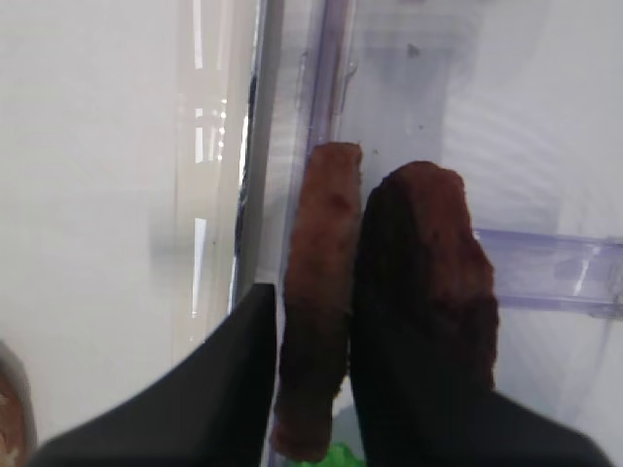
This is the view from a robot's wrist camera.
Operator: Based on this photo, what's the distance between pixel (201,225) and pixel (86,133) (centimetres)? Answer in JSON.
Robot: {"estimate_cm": 5.3}
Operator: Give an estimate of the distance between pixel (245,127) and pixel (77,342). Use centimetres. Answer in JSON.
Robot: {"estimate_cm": 11.0}
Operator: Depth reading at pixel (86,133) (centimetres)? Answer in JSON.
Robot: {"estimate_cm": 17.5}
